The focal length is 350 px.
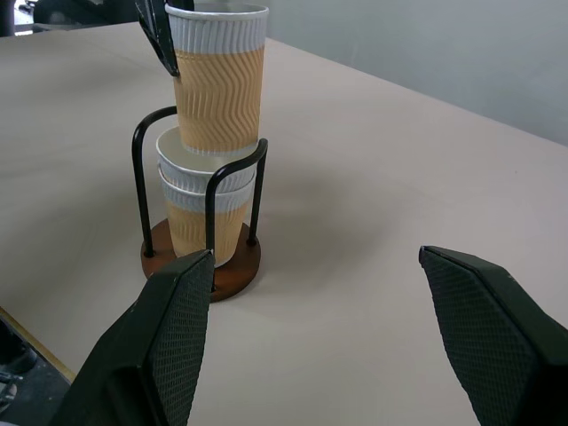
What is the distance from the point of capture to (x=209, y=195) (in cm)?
23.2

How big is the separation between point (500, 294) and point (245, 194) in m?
0.21

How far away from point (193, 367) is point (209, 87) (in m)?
0.17

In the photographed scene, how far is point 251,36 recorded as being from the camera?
7.85 inches

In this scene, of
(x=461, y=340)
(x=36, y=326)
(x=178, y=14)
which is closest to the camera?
(x=461, y=340)

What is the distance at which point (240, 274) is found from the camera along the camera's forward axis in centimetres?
29.9

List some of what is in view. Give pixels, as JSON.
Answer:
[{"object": "wire cup holder", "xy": [210, 222]}]

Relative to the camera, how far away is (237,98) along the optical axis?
21.8 cm

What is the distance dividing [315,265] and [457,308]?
0.772 ft

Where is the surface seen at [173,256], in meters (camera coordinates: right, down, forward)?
(-0.091, 0.038, 0.300)

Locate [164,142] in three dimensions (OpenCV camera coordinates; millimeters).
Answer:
(-82, -50, 249)

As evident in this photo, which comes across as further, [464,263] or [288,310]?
[288,310]

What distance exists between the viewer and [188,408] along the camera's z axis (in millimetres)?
76

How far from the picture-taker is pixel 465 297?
80 millimetres

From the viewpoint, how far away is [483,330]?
73 millimetres

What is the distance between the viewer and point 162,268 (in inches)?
3.35

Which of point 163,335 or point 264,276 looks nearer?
point 163,335

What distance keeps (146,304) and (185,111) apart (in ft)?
0.58
